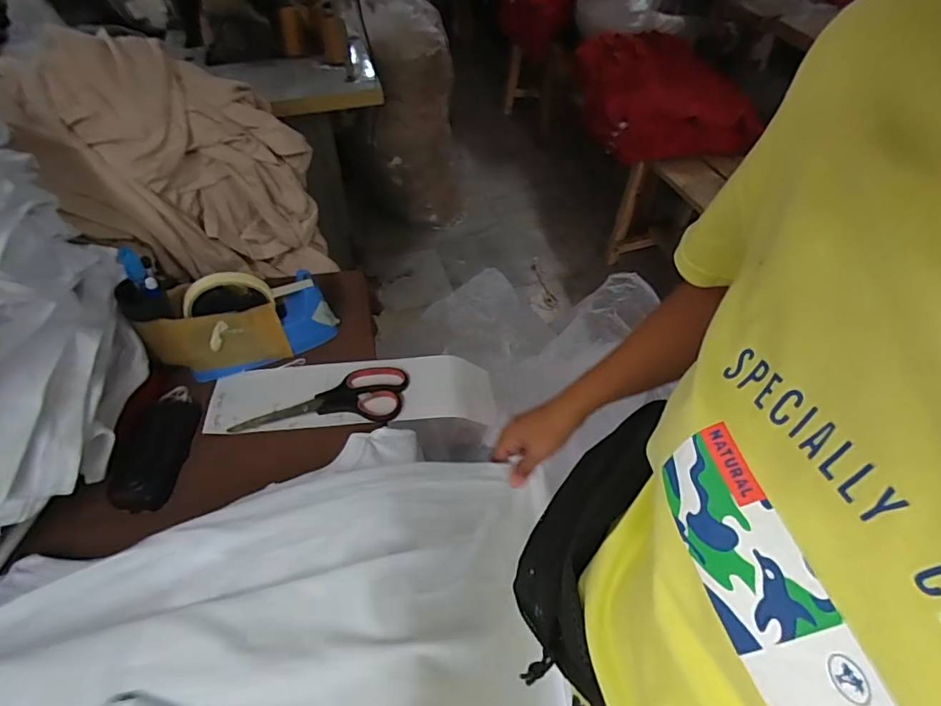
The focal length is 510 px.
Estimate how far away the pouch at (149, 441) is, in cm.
50.2
